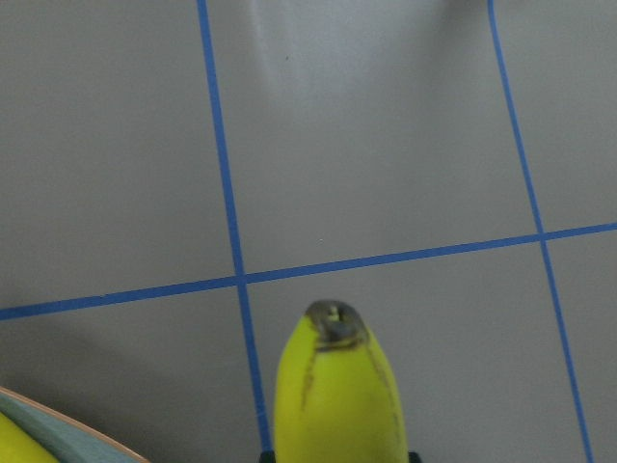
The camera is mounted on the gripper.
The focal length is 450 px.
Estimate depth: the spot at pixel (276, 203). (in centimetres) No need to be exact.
50 cm
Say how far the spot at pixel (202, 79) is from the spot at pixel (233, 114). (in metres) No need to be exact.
0.05 m
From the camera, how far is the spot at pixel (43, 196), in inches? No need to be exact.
17 in
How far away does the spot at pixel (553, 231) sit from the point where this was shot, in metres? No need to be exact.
0.60 m
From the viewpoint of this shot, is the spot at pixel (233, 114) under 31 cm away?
no
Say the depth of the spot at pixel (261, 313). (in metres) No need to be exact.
0.47 m
